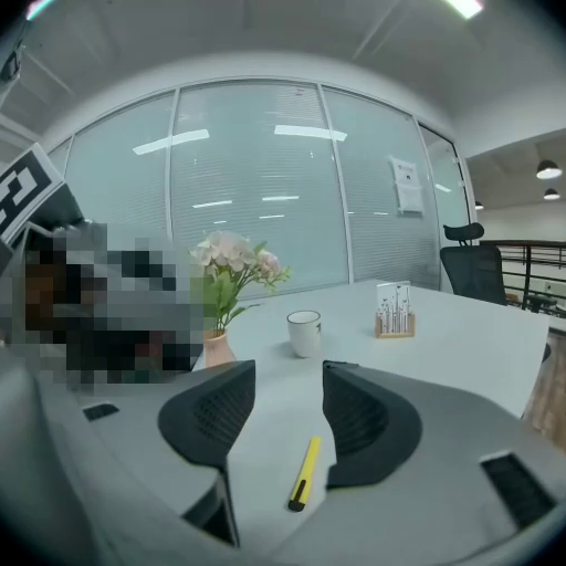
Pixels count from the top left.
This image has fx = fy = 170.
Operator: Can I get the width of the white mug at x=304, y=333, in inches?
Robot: ~2.6 inches
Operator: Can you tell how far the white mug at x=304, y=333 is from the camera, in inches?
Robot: ~13.8 inches
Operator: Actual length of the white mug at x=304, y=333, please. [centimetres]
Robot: ~11.2 centimetres
